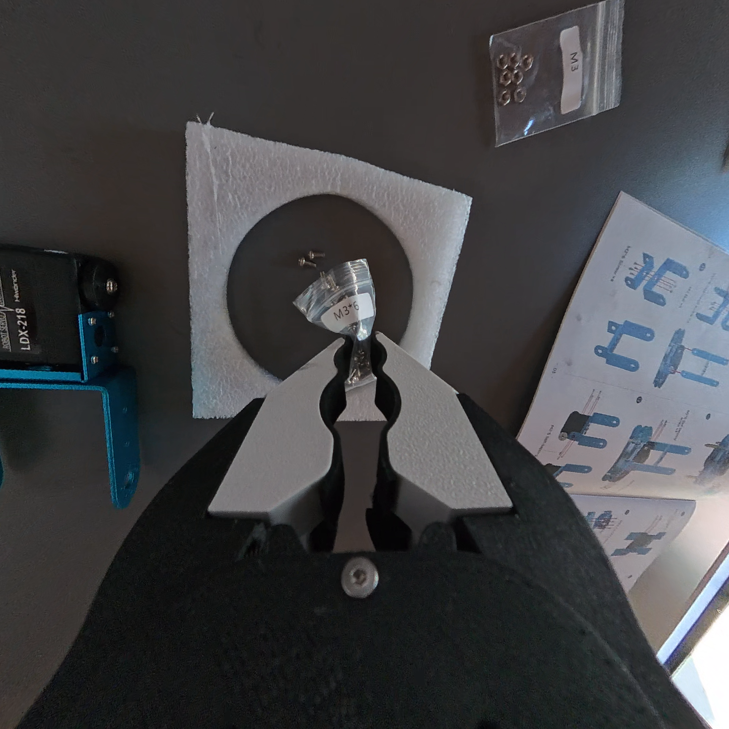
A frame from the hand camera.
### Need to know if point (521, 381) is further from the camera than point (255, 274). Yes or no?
yes

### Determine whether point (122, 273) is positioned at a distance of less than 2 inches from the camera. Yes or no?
no

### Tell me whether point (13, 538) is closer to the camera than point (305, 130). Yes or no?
no

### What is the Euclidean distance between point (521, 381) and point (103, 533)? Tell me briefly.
About 10.3 inches, straight-line.

